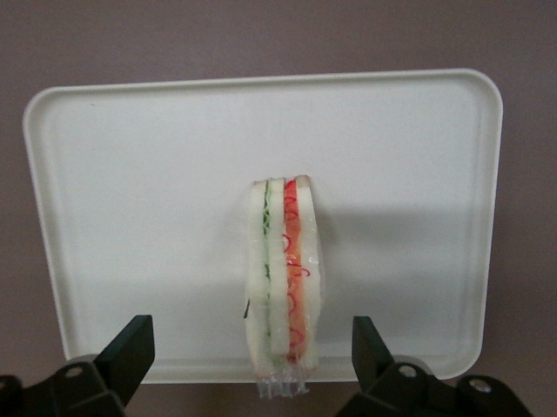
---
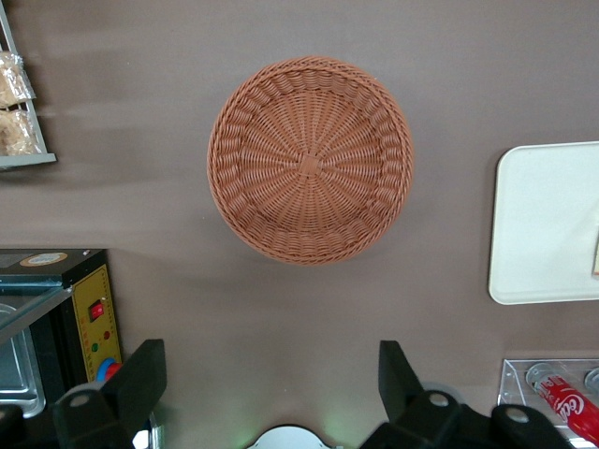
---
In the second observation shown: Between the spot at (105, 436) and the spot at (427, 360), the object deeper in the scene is the spot at (427, 360).
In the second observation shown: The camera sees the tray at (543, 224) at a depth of 59 centimeters.
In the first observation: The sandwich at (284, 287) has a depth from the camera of 22 centimeters.
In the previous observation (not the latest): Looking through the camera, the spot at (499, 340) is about 31 centimeters away.
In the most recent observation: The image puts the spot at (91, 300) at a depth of 55 centimeters.
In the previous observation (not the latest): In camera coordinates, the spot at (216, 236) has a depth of 30 centimeters.
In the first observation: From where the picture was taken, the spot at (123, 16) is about 26 centimeters away.
